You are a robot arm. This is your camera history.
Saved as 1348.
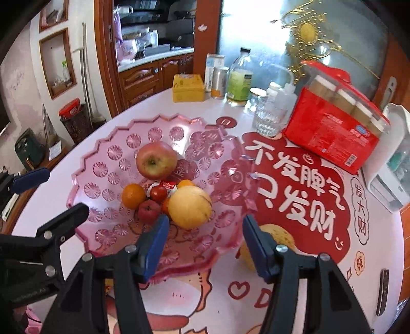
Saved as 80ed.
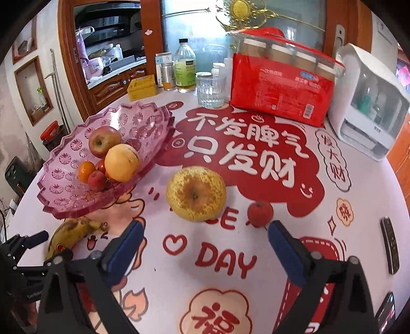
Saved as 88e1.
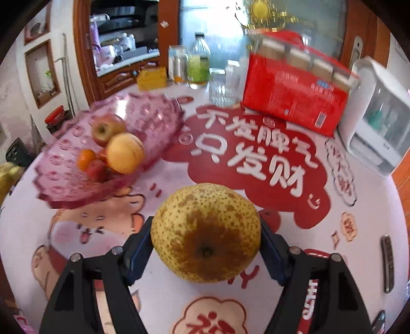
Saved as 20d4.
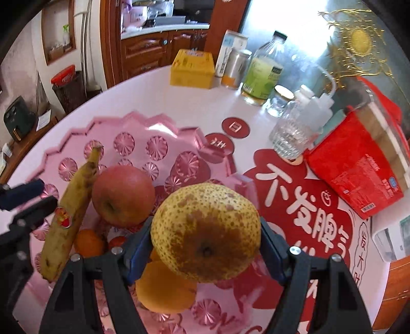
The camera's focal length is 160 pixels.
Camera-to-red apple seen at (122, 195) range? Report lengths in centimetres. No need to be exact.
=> Around 12 cm
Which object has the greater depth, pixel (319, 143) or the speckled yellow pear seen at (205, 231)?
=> Pixel (319, 143)
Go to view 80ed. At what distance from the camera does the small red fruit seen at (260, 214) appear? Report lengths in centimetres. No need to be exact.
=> Around 17 cm
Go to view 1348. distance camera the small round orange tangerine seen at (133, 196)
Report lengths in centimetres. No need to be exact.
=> Around 21 cm
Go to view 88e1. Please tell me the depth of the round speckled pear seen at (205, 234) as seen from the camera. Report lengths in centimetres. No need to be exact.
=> Around 7 cm
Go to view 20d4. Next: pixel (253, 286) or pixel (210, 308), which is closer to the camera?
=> Pixel (210, 308)
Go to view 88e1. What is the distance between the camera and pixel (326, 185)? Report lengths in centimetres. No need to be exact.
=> Around 23 cm
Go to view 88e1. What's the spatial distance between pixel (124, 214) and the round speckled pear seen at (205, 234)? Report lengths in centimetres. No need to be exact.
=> Around 16 cm
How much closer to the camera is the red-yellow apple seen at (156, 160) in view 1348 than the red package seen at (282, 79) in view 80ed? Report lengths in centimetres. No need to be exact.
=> 6 cm
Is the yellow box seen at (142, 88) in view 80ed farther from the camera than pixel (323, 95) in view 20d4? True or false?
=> True
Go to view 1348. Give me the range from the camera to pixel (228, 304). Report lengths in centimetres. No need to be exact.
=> Around 15 cm
